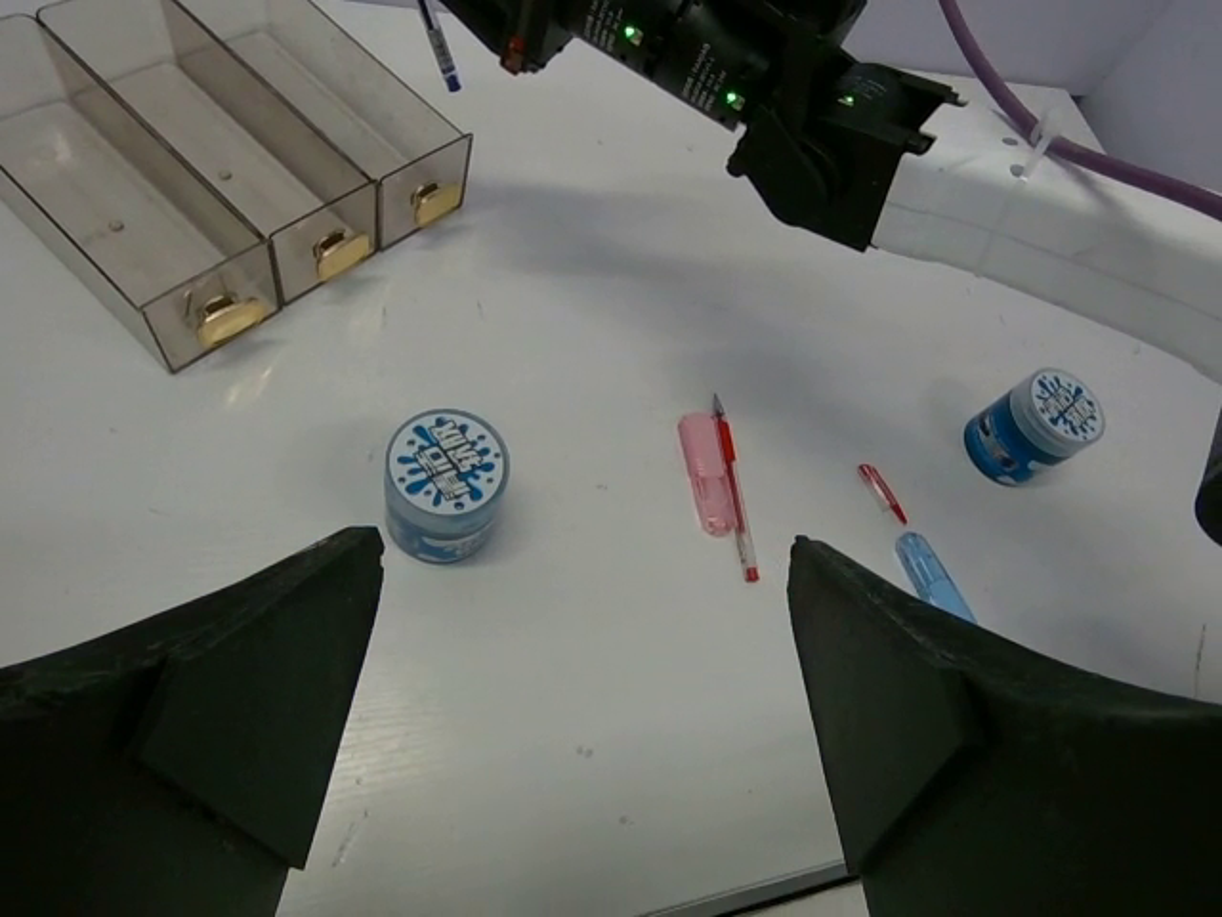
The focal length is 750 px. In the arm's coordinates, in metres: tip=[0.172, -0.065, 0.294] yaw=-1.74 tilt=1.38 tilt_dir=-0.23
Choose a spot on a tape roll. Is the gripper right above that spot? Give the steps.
Tape roll: pixel (447, 486)
Going straight down, the gripper lands at: (450, 743)
Offset right in the image ≈ -0.020 m
Offset up in the image ≈ 0.114 m
Image right, in the arm's axes = (cos(yaw), sin(yaw)) = (cos(-1.74), sin(-1.74)) = (-0.168, -0.986)
Image up, in the arm's axes = (-sin(yaw), cos(yaw)) = (0.986, -0.168)
Move = offset right × image right + offset up × image up = -0.020 × (-0.168, -0.986) + 0.114 × (0.986, -0.168) = (0.116, 0.001) m
New position = tip + move = (0.172, -0.065) + (0.116, 0.001) = (0.288, -0.064) m
Length of the move = √(0.116² + 0.001²) = 0.116 m
Lined up (within 0.02 m)? 0.116 ≥ 0.02, so no
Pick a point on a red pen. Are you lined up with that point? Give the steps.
Red pen: pixel (734, 488)
Going straight down, the gripper lands at: (450, 743)
Offset right in the image ≈ 0.169 m
Offset up in the image ≈ 0.169 m
Image right, in the arm's axes = (cos(yaw), sin(yaw)) = (cos(-1.74), sin(-1.74)) = (-0.168, -0.986)
Image up, in the arm's axes = (-sin(yaw), cos(yaw)) = (0.986, -0.168)
Move = offset right × image right + offset up × image up = 0.169 × (-0.168, -0.986) + 0.169 × (0.986, -0.168) = (0.138, -0.195) m
New position = tip + move = (0.172, -0.065) + (0.138, -0.195) = (0.310, -0.260) m
Length of the move = √(0.138² + (-0.195)²) = 0.239 m
Lined up (within 0.02 m)? 0.239 ≥ 0.02, so no
